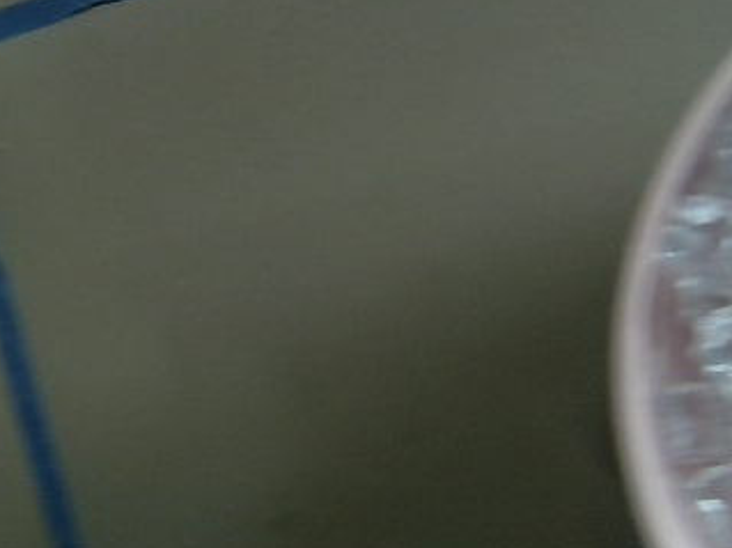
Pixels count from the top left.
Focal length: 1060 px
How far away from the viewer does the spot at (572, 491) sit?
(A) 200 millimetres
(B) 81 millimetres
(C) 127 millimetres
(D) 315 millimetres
D

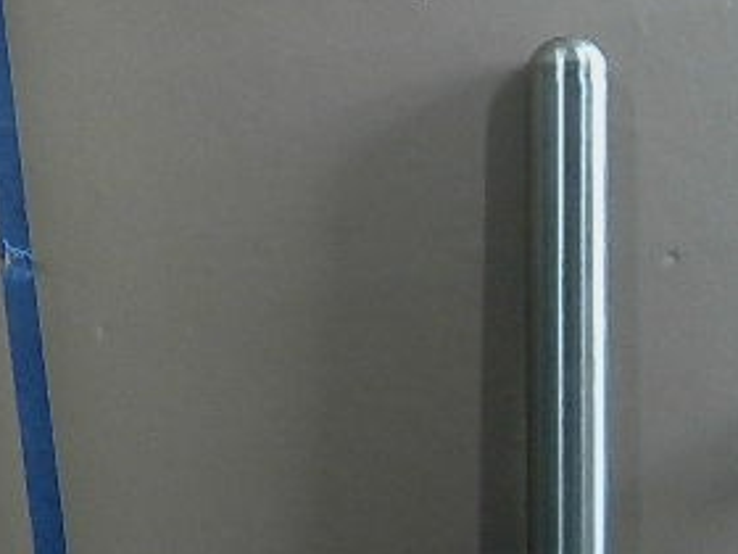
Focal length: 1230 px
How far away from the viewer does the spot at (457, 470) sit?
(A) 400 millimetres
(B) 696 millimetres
A

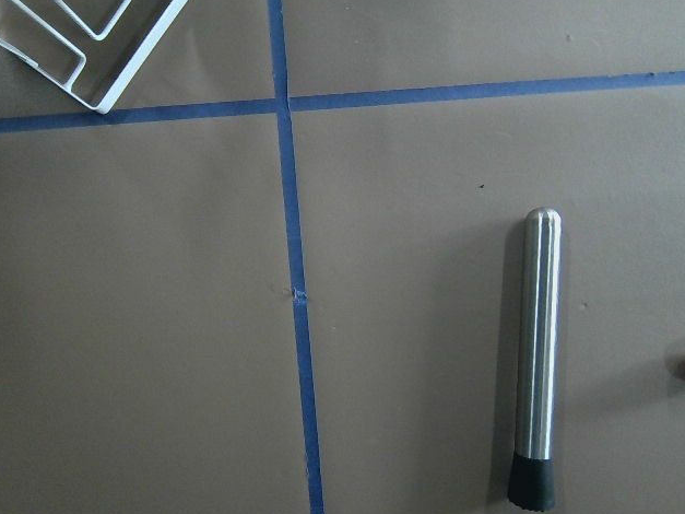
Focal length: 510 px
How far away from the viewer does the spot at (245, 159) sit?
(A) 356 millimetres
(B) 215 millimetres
A

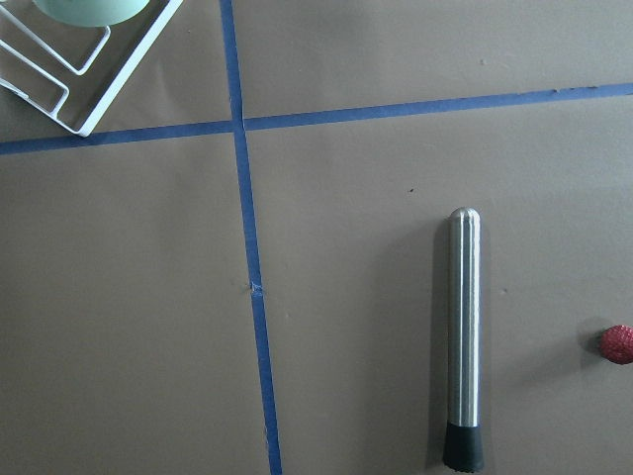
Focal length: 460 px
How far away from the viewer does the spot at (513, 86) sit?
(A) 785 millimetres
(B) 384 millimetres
B

